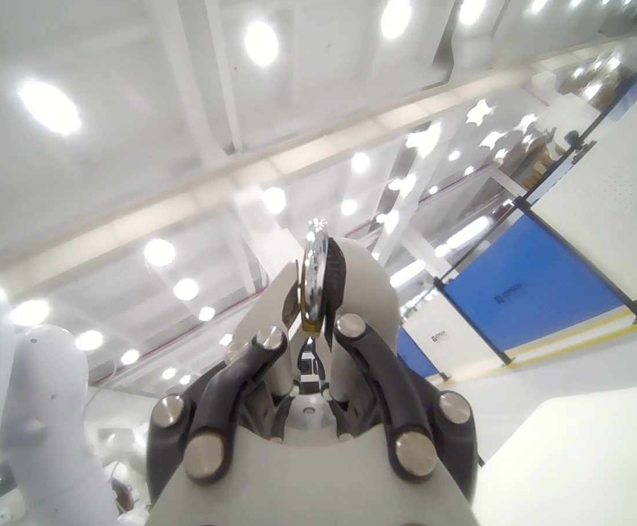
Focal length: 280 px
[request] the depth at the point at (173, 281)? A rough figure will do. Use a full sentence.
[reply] The point at (173, 281) sits 13 feet from the camera.
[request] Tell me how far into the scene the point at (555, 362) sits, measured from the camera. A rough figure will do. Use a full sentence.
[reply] The point at (555, 362) lies at roughly 7 feet from the camera.
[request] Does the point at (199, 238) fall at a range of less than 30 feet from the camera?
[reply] Yes
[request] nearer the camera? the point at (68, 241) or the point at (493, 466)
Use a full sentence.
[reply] Of the point at (68, 241) and the point at (493, 466), the one in front from the camera's view is the point at (493, 466).
